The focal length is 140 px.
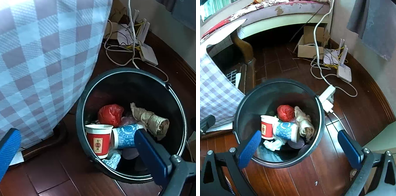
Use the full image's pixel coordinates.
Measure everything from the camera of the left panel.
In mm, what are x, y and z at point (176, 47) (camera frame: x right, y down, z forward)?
(482, -286, 678)

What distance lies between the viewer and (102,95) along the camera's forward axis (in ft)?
1.125

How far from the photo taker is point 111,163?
309 mm

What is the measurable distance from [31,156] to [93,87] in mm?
254

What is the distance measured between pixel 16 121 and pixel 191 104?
77.2 centimetres

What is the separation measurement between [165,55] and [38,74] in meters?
0.824

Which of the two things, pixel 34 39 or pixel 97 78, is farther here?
pixel 97 78

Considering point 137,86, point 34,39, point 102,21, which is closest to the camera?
point 34,39

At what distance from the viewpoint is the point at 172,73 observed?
70.2cm

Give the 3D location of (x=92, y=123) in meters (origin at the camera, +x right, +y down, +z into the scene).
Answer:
(-0.015, 0.076, 0.407)

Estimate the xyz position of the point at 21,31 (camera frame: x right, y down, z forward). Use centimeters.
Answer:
(-4.6, -4.1, 6.6)

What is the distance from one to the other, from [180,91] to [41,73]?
730mm

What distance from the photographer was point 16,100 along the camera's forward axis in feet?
0.363

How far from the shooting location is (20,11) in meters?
0.057

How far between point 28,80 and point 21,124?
0.253 feet

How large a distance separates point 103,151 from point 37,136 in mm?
164

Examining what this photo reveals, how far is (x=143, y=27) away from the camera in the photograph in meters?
0.665

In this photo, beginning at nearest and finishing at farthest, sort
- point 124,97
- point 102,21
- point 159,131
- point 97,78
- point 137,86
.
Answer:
point 102,21 < point 97,78 < point 159,131 < point 137,86 < point 124,97

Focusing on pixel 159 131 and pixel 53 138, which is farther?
pixel 53 138

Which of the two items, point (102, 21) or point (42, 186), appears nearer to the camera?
point (102, 21)

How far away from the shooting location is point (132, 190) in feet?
1.227

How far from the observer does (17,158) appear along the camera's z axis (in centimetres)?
28.1

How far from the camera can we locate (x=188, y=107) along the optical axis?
60.0 cm
